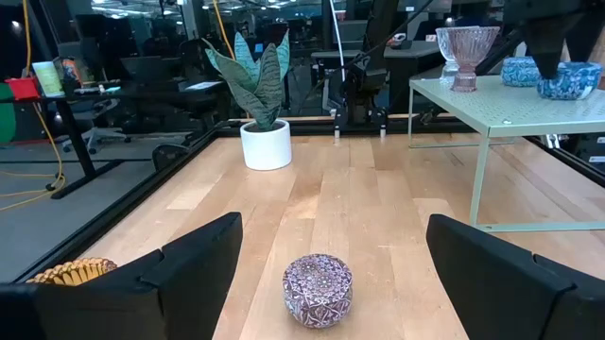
Along the direction of approach, how far does the purple holder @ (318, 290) lie ahead of the tips? I need it in centimetres. Roughly is fine. 12 centimetres forward.
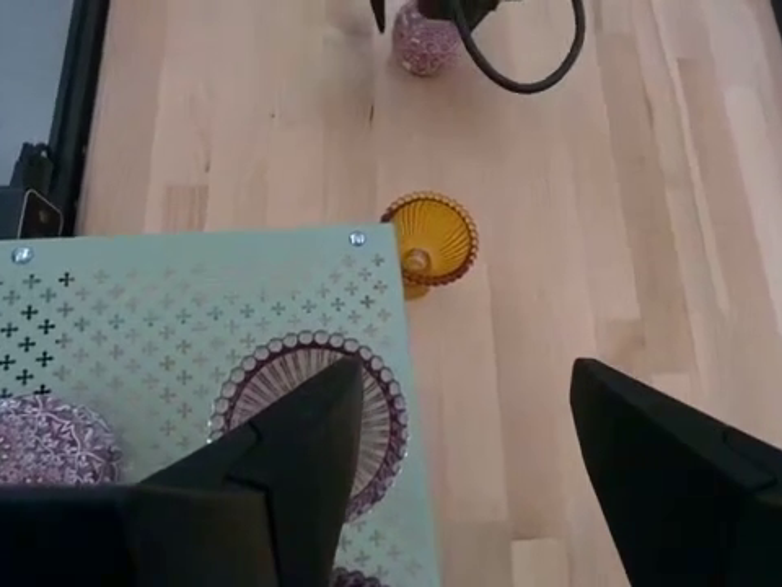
Along the direction of approach, how far does the ribbed pinkish holder @ (375, 428) lie ahead of the tips? I need it in centimetres. Roughly is fine. 7 centimetres forward.
